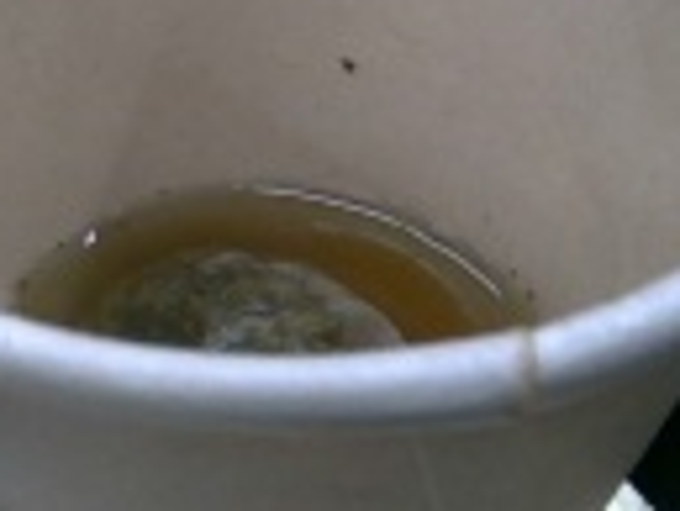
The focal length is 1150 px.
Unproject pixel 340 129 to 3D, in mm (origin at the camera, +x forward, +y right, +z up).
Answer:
(129, 0, 14)

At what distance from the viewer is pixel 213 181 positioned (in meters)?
0.138

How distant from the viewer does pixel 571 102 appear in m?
0.100

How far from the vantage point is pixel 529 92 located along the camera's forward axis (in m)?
0.106

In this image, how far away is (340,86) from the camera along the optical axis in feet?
0.405

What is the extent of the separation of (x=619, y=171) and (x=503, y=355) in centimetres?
5.1

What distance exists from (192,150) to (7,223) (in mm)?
27

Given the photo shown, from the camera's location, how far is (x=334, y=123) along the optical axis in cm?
12.9

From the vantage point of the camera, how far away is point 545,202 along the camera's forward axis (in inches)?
4.41

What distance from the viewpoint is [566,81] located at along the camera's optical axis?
3.91 inches

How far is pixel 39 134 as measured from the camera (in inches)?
4.44

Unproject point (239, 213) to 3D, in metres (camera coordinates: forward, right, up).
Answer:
(0.136, -0.012, 0.005)

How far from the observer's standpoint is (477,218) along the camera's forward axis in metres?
0.125

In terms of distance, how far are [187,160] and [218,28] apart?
0.021 metres

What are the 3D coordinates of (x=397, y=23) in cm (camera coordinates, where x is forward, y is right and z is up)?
(11.3, 0.5, 2.3)
